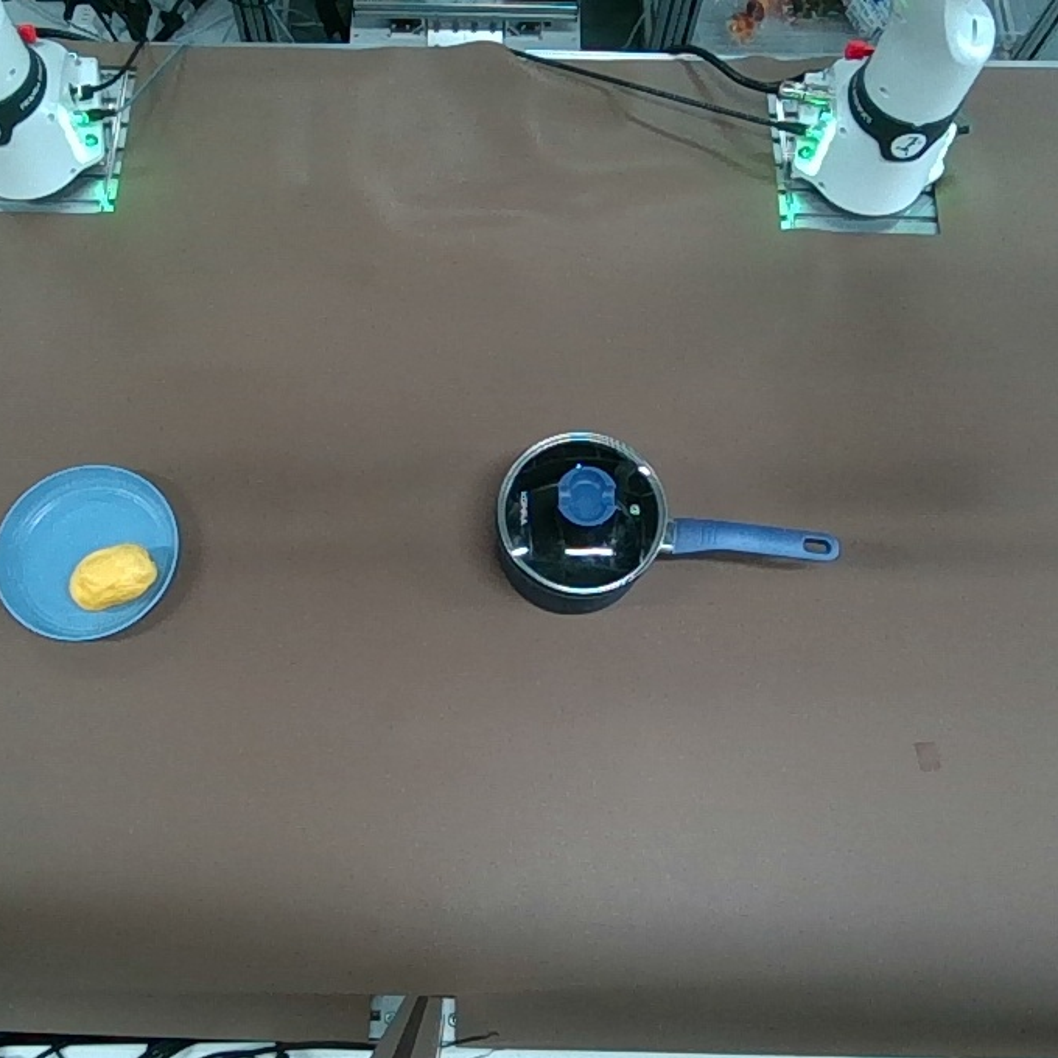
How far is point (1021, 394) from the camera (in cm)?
117.2
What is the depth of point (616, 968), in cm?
97.7
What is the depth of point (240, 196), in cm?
126.0
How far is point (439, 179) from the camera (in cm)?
125.8
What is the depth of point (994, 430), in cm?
116.0
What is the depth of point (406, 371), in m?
1.187
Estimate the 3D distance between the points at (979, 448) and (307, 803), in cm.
84.3
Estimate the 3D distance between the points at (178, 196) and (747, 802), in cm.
97.4
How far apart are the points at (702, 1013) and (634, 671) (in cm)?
33.4
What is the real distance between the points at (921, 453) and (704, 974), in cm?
62.1
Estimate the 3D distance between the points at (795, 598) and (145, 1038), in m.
0.792
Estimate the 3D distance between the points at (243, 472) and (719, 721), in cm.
58.4
